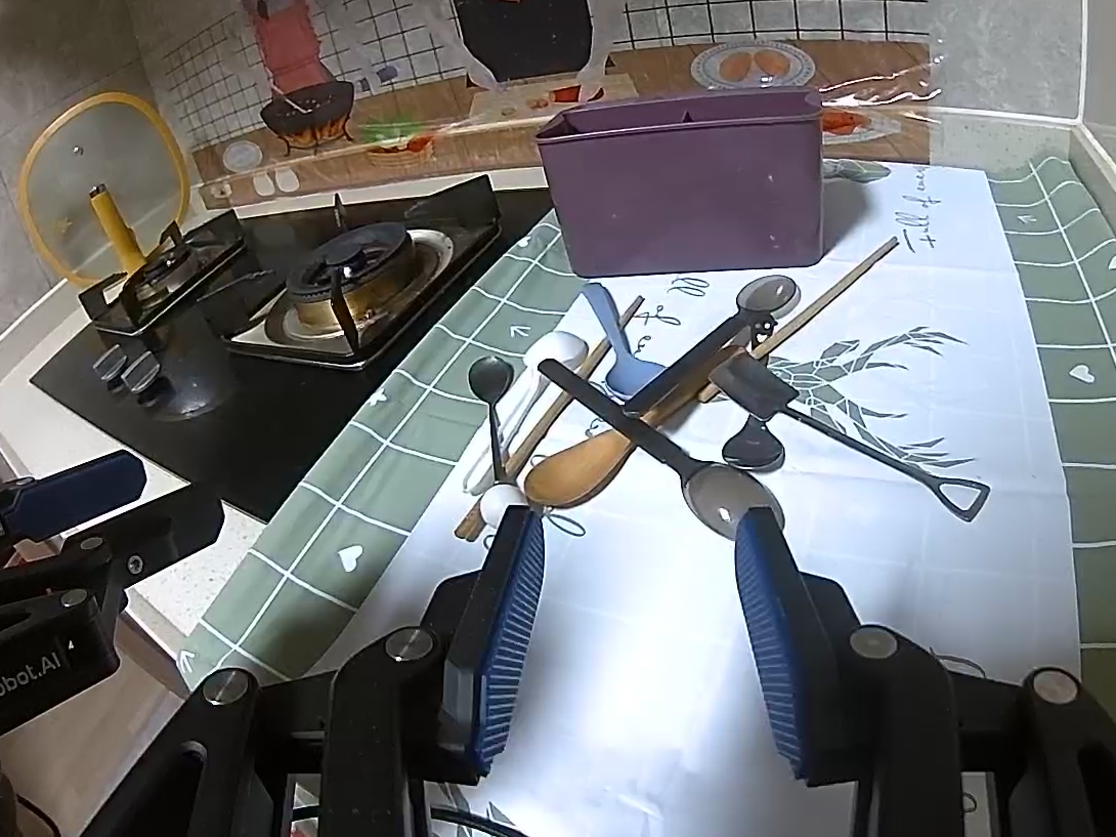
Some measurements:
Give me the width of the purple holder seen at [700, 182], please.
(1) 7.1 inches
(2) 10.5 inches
1
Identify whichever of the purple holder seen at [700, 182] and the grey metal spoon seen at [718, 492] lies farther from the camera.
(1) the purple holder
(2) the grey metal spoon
1
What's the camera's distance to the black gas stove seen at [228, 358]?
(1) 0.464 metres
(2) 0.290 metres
1
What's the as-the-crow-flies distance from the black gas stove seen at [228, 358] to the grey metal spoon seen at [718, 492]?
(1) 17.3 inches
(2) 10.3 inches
1
